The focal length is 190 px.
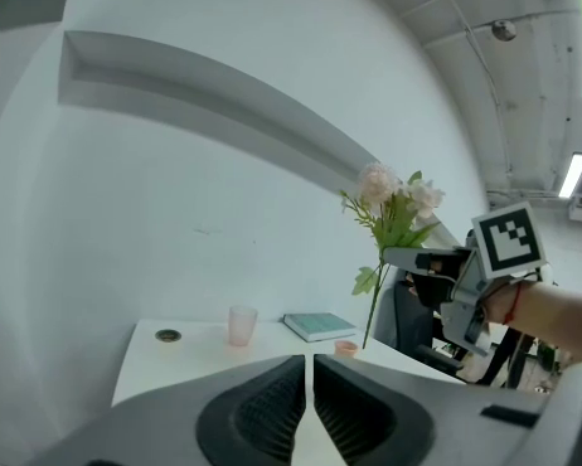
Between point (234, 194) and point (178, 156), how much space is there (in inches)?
8.33

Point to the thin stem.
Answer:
(374, 301)

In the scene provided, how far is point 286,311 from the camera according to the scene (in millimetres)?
709

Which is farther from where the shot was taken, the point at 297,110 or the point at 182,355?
the point at 297,110

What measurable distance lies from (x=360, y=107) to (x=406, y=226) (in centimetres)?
70.1

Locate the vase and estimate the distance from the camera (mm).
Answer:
(345, 348), 298 mm

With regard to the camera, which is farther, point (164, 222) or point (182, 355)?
point (164, 222)

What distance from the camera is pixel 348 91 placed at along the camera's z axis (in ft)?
2.186

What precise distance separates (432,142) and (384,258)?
1427mm

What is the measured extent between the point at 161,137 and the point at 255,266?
0.509 m

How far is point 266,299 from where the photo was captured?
0.667 m

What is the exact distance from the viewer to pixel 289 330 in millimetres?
625

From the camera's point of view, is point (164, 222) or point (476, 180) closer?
point (164, 222)

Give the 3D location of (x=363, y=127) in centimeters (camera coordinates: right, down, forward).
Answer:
(28.5, -43.6, 70.4)

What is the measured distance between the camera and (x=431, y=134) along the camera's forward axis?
3.674ft

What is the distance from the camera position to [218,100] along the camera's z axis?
0.579m

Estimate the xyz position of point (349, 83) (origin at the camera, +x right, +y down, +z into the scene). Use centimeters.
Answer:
(22.8, -62.6, 67.3)

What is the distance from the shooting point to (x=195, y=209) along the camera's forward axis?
1.825 feet

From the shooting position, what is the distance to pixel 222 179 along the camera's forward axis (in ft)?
1.958
